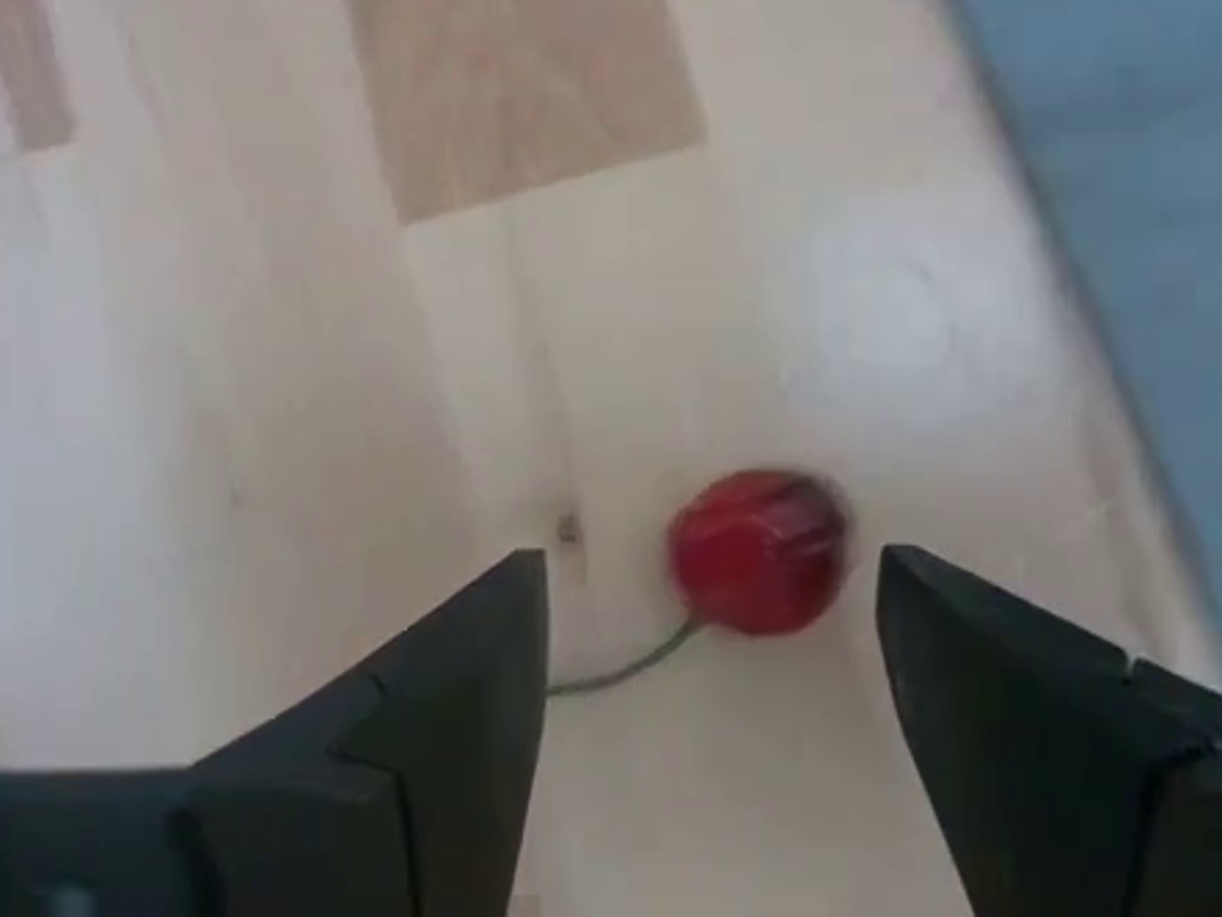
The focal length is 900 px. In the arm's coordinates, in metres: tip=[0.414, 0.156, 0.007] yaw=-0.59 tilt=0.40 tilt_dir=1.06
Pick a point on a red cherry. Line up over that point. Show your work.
Red cherry: pixel (752, 552)
Spot straight below the gripper: (712, 569)
Gap right in the picture ≈ 0.006 m
Gap up in the picture ≈ 0.003 m
Picture right, in the arm's axes = (cos(yaw), sin(yaw)) = (cos(-0.59), sin(-0.59)) = (0.831, -0.556)
Picture up, in the arm's axes = (-sin(yaw), cos(yaw)) = (0.556, 0.831)
Move = gap right × picture right + gap up × picture up = 0.006 × (0.831, -0.556) + 0.003 × (0.556, 0.831) = (0.007, -0.001) m
Target = tip + move = (0.414, 0.156) + (0.007, -0.001) = (0.421, 0.155) m
Length of the move = √(0.007² + (-0.001)²) = 0.007 m
Lined up to begin with (within 0.02 m)? 0.007 < 0.02, so yes
